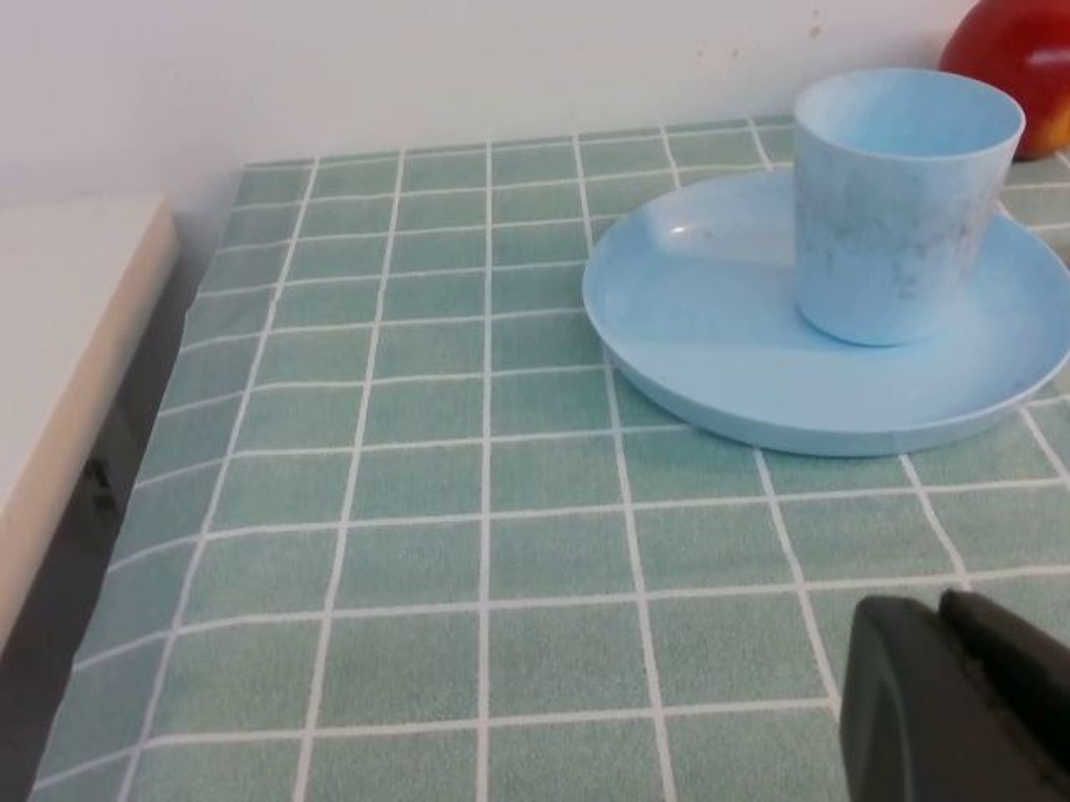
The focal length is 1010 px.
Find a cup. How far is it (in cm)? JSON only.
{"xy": [903, 201], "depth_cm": 29.8}
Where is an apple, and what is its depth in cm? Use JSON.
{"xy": [1019, 69], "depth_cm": 39.5}
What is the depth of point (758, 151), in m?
0.448
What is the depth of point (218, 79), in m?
0.450
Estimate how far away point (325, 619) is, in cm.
26.1
